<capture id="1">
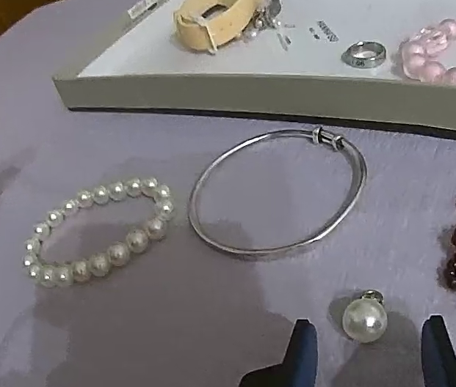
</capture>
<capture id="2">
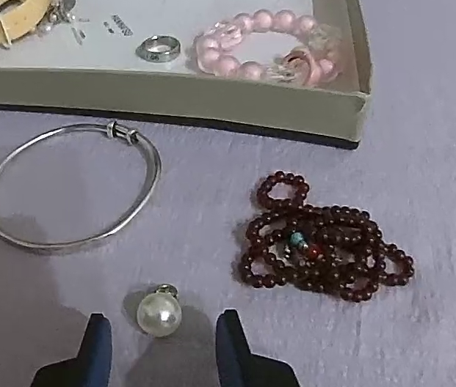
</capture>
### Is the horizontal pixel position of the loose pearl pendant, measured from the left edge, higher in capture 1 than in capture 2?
Yes.

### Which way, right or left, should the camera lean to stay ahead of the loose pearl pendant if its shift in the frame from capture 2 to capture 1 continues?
Right.

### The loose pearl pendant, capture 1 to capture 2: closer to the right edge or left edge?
Left edge.

